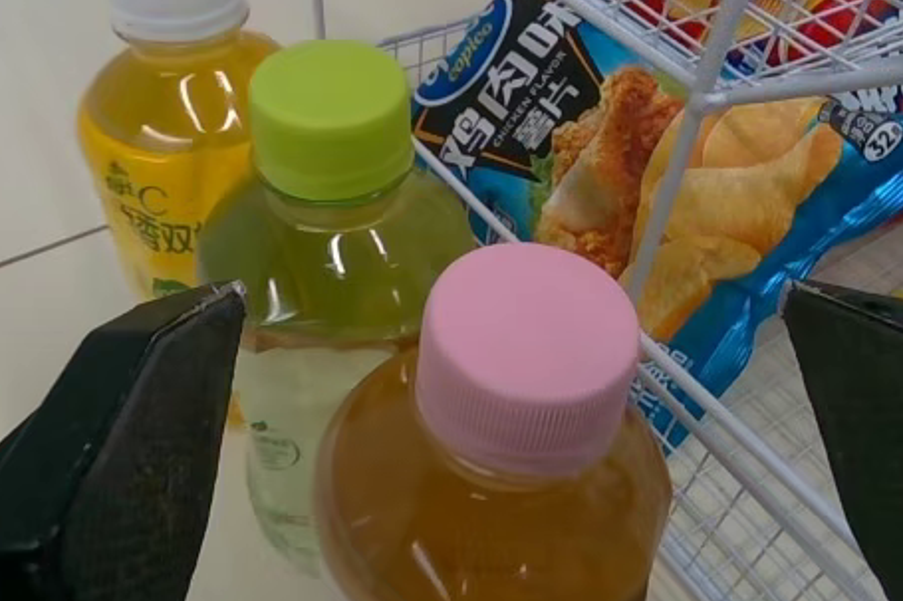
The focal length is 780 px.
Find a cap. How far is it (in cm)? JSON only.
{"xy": [524, 348], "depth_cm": 10.0}
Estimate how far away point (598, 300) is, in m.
0.106
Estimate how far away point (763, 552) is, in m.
0.227
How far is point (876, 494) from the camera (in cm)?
8.1
